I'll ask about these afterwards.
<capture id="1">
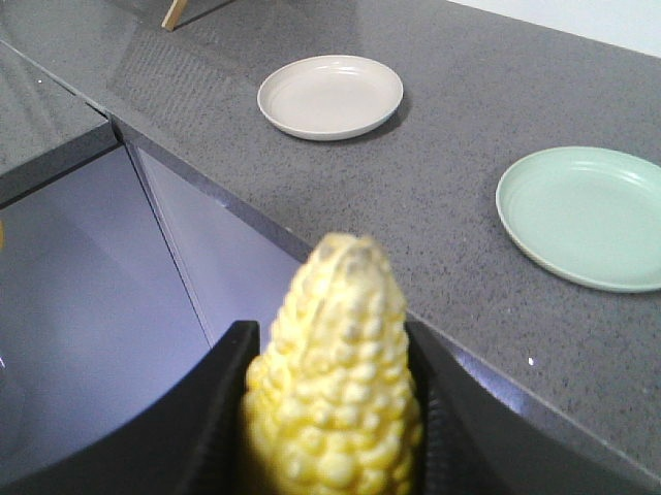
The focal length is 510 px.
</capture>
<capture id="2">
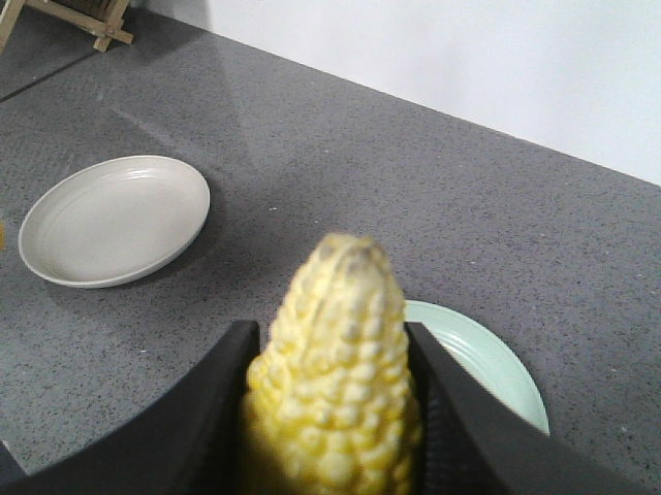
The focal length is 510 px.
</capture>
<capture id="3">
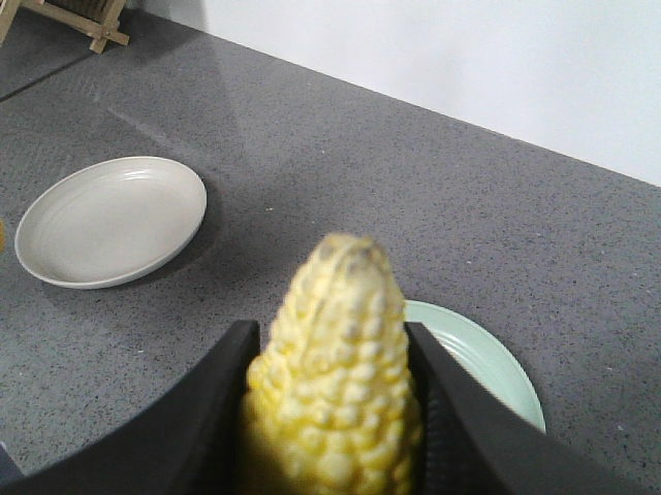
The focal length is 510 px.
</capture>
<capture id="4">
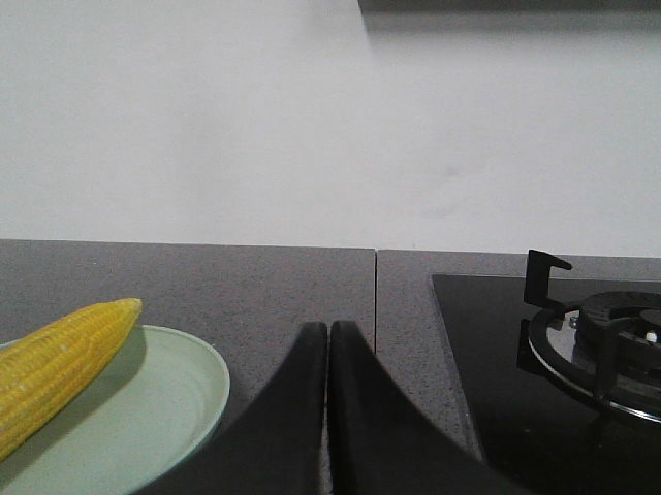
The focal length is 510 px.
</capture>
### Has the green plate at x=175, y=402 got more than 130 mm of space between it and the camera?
yep

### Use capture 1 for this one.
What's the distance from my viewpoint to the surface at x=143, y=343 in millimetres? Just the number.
1016

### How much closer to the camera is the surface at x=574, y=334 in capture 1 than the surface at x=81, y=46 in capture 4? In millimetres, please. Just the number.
168

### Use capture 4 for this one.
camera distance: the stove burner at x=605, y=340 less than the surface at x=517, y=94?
yep

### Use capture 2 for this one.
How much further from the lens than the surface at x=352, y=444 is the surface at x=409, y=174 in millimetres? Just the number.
514

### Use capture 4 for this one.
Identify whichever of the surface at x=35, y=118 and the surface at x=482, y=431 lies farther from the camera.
surface at x=35, y=118

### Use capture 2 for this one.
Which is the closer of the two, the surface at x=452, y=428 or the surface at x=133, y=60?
surface at x=452, y=428

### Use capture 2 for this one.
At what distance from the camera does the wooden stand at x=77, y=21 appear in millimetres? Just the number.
820

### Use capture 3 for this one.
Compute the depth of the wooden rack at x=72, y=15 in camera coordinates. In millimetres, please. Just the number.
816

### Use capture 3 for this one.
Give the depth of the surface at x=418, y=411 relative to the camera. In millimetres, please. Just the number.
95

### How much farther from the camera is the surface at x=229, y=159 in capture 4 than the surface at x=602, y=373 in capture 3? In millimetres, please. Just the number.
221

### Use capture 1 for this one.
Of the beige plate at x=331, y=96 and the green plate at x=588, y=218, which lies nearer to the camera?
green plate

